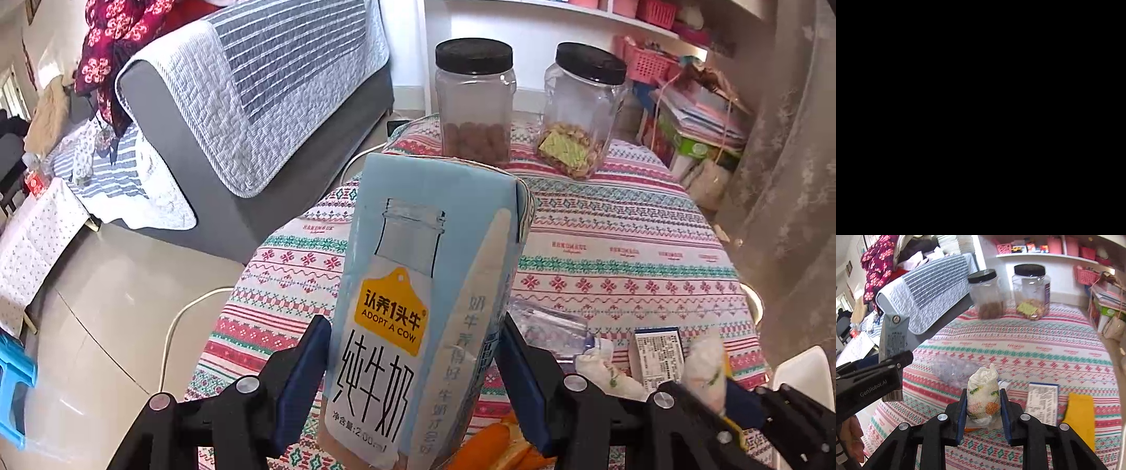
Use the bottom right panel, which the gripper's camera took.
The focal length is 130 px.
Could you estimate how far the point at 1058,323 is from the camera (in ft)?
1.09

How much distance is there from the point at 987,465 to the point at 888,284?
0.70 metres

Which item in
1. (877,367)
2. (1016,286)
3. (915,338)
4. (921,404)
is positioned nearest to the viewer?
(877,367)

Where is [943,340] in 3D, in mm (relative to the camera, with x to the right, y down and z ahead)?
(-126, -42, 425)

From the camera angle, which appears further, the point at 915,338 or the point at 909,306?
the point at 915,338

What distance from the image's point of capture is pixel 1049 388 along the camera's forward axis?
197mm

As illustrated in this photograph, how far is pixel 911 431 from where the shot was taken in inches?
2.31

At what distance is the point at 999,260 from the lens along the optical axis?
0.78 metres

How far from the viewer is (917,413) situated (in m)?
0.24

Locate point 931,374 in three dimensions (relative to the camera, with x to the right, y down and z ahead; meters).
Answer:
(-0.131, 0.055, 0.320)

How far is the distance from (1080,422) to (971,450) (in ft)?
0.61

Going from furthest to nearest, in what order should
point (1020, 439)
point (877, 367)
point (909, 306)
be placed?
point (909, 306) > point (877, 367) > point (1020, 439)

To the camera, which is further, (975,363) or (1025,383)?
(975,363)

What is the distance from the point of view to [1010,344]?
12.66 inches

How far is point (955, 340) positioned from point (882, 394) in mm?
330

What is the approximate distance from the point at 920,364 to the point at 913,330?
0.27m

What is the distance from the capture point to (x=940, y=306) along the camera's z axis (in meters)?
0.68

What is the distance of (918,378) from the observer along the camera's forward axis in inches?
12.53

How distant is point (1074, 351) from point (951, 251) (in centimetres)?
96.1

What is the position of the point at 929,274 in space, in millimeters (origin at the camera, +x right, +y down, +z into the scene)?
(-269, -411, 549)

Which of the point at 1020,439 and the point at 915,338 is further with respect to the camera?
the point at 915,338

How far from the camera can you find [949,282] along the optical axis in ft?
2.25

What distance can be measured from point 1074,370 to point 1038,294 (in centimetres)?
22.5
